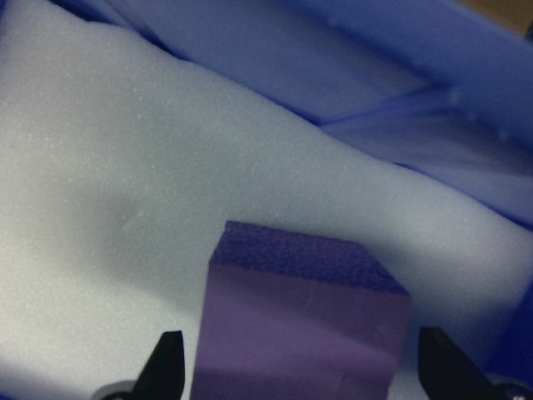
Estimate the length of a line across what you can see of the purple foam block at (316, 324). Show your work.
Real span: about 6.0 cm
Edge pixels: (203, 309), (403, 337)
Apparent span = sqrt((403 - 203)^2 + (337 - 309)^2) = 202 px
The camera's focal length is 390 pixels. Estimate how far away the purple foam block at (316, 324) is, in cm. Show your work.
Depth = focal length * real span / apparent span = 390 * 6.0 / 202 = 11.6 cm
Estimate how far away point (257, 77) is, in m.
0.128
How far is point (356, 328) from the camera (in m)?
0.114
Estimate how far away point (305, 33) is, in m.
0.070
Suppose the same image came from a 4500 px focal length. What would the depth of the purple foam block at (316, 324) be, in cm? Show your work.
Depth = focal length * real span / apparent span = 4500 * 6.0 / 202 = 133.7 cm
